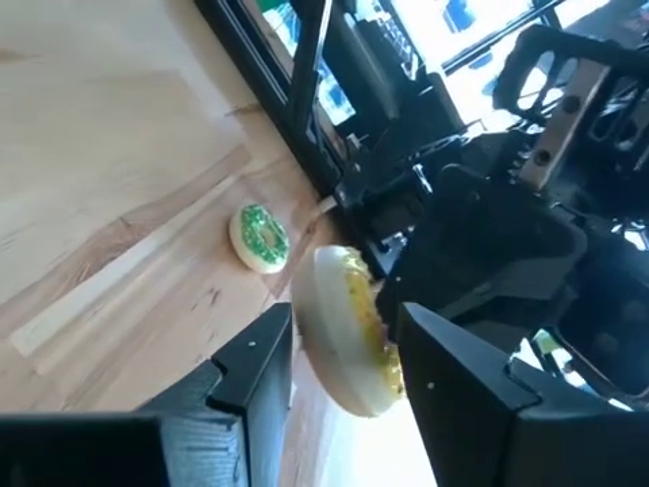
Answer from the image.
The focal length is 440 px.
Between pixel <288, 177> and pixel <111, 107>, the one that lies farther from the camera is pixel <288, 177>.
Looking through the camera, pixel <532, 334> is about 0.177 m away.
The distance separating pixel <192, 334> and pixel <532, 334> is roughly 0.158 m.
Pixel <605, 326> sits 0.178 m from the camera.
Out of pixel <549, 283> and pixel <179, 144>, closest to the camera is pixel <549, 283>.
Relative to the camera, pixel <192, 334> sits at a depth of 0.224 m.
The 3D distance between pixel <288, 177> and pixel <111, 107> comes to 0.193 m.
